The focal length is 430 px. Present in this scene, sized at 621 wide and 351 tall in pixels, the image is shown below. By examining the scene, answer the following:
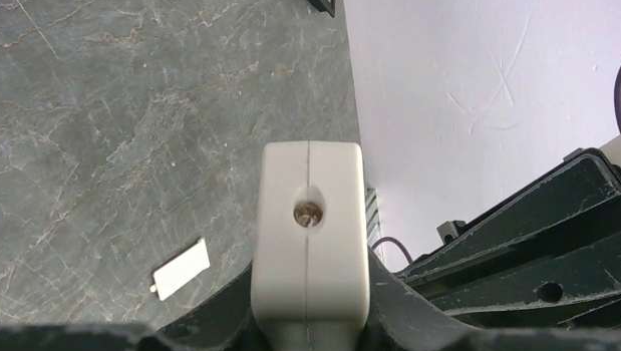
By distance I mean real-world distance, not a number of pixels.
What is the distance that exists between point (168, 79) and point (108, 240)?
0.423 feet

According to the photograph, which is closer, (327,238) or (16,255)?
(327,238)

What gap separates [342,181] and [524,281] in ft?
0.427

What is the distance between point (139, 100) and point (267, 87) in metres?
0.184

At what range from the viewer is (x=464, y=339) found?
37 mm

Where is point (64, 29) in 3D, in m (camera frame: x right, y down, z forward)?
(-0.145, -0.086, 0.261)

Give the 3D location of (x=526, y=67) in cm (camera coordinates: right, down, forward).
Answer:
(33.8, -16.9, 67.1)

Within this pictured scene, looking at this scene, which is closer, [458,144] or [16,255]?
[16,255]

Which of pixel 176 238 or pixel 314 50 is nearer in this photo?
pixel 176 238

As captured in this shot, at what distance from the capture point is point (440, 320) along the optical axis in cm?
7.7

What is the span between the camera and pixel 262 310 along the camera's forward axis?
71 millimetres

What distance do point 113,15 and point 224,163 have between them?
0.154 metres

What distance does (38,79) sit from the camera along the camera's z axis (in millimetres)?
246

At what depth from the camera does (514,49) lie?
669 mm

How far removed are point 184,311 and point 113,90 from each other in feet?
0.586

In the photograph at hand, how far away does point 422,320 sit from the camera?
0.077m

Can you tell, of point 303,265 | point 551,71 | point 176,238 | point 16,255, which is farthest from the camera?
point 551,71

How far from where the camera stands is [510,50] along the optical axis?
672 millimetres

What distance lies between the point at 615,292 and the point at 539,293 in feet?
0.087

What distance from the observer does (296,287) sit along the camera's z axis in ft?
0.227

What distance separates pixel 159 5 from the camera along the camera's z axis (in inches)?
12.99

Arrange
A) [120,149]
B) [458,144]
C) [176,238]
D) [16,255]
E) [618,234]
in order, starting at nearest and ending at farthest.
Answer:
1. [618,234]
2. [16,255]
3. [120,149]
4. [176,238]
5. [458,144]

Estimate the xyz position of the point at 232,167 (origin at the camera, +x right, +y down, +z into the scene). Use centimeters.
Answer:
(-7.4, -0.7, 41.4)
